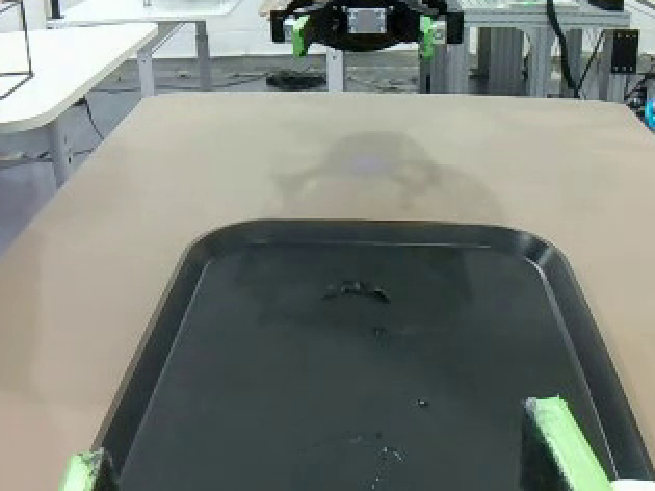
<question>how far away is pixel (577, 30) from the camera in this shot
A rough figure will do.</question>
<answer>~2.21 meters</answer>
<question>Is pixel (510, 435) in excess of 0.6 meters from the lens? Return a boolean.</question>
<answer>False</answer>
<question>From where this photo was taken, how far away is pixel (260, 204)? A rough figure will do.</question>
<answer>~0.61 meters</answer>
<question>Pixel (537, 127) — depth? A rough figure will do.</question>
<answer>~0.77 meters</answer>
